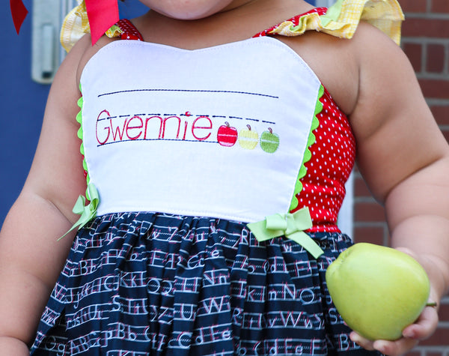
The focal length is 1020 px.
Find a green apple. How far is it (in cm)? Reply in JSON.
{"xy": [377, 290], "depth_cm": 72.5}
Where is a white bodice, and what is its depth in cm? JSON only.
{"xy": [197, 127], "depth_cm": 82.5}
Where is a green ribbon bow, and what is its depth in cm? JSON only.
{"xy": [287, 229], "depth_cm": 80.8}
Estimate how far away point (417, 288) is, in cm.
72.3
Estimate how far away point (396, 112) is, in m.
0.860
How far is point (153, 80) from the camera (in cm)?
85.7
